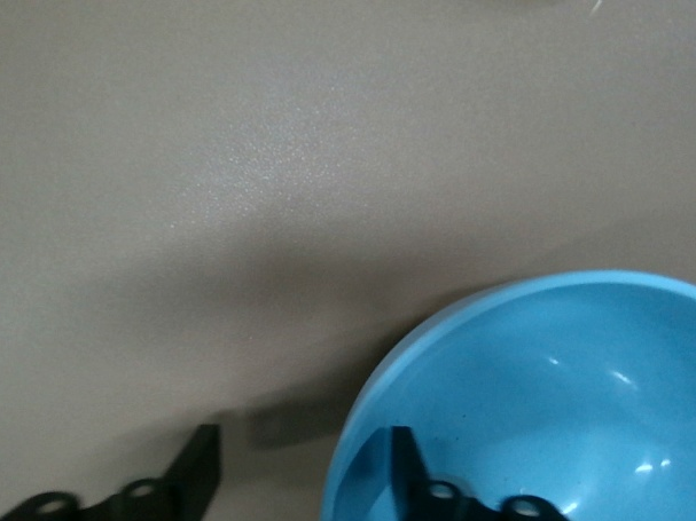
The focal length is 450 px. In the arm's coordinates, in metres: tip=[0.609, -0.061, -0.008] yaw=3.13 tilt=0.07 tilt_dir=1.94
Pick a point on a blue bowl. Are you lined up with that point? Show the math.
Blue bowl: at (536, 401)
Spot straight below the gripper: (304, 447)
Error right in the image ~ 0.080 m
Error up in the image ~ 0.022 m
Image right, in the arm's axes = (cos(yaw), sin(yaw)) = (cos(3.13), sin(3.13)) = (-1.000, 0.012)
Image up, in the arm's axes = (-sin(yaw), cos(yaw)) = (-0.012, -1.000)
Move = error right * image right + error up * image up = 0.080 * (-1.000, 0.012) + 0.022 * (-0.012, -1.000) = (-0.080, -0.021) m
New position = tip + move = (0.609, -0.061) + (-0.080, -0.021) = (0.529, -0.082) m
Distance to move = sqrt((-0.080)**2 + (-0.021)**2) = 0.083 m
Lined up (within 0.02 m)? 0.083 >= 0.02, so no
